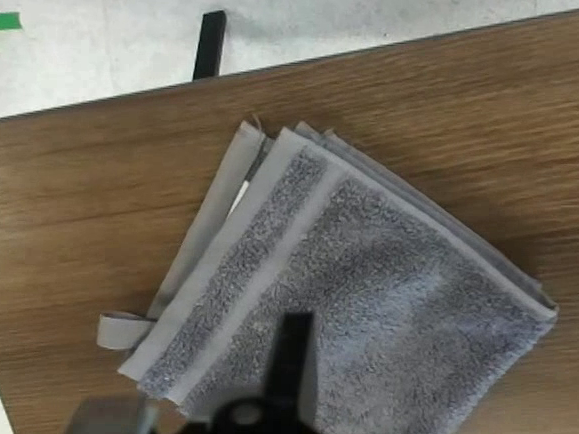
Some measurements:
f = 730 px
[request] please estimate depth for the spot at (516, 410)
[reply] 0.392 m
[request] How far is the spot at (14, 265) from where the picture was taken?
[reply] 0.434 m
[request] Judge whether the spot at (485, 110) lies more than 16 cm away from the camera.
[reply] yes
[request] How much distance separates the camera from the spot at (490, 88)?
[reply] 0.350 m
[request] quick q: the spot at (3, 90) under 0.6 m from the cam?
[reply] no
